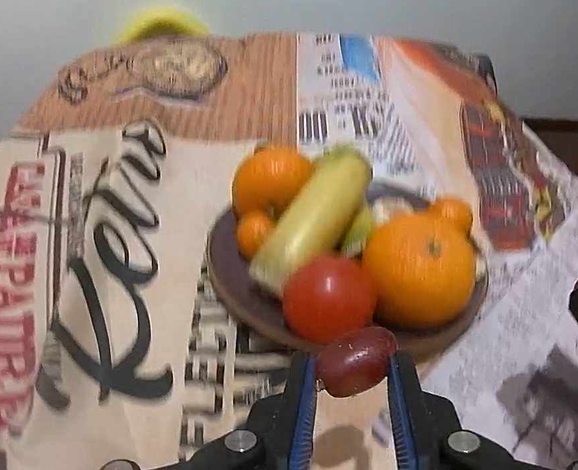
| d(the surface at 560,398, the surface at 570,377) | 21 mm |
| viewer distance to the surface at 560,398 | 201 mm |
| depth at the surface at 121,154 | 333 mm |
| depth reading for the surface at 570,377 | 212 mm |
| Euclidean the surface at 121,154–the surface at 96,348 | 177 mm |
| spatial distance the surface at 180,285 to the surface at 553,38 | 1923 mm |
